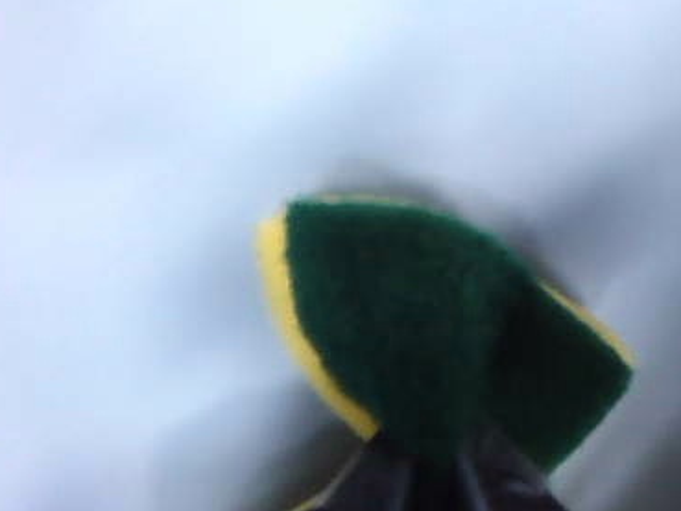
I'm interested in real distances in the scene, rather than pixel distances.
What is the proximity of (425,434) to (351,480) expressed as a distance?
1.7 centimetres

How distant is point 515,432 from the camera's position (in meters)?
0.189

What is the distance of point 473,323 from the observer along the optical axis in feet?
0.476

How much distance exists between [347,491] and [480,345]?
0.048 m

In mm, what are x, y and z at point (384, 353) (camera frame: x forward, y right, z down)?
(137, 7, 16)

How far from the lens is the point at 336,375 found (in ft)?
0.455

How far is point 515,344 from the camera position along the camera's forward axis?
188mm

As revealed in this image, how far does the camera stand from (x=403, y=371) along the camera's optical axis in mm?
133

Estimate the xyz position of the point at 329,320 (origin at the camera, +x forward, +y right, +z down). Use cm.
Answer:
(14.8, -0.2, 1.1)

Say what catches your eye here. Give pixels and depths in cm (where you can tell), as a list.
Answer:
- cloth [430,323]: 14.1 cm
- plate [106,111]

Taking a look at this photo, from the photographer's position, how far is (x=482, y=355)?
143 mm

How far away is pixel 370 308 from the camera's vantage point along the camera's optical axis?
0.145 m

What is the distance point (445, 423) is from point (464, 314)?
3.0cm

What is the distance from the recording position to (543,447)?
0.196 metres
